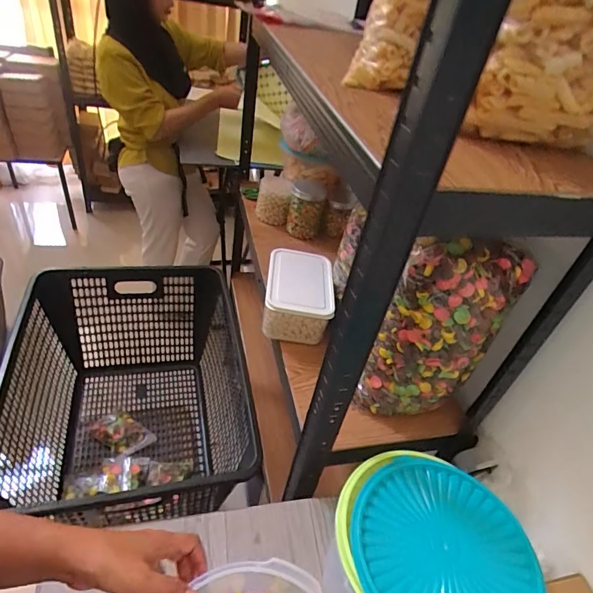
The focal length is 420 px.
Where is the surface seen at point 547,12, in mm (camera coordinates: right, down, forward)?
(223, -253, 375)

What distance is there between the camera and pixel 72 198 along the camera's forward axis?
2384 mm

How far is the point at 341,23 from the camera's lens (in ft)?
3.244

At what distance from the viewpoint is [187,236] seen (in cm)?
172.8

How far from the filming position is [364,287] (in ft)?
1.490

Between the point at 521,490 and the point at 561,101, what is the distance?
1.774 ft

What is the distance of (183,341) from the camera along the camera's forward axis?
1.161 m

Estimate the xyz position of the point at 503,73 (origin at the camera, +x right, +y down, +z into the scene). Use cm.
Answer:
(20.6, -22.1, 41.9)

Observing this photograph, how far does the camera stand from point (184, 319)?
1.122 m

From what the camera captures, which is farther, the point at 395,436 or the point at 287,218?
the point at 287,218

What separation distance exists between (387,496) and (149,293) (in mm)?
754

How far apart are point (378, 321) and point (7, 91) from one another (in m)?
1.887

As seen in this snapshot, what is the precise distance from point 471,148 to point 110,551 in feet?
1.746

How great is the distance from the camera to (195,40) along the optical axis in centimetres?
140.4

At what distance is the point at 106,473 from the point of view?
0.918 metres

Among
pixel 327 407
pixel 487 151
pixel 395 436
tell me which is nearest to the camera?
pixel 487 151

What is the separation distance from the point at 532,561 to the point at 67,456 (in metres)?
0.908

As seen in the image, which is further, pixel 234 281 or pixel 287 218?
pixel 234 281

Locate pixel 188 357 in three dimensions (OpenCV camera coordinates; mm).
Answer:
(-303, 173, 1187)

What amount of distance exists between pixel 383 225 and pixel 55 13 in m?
1.761

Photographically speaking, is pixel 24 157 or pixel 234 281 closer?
pixel 234 281

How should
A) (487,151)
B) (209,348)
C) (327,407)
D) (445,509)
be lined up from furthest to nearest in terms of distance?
(209,348)
(327,407)
(445,509)
(487,151)

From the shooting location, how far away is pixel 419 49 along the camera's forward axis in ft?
1.067
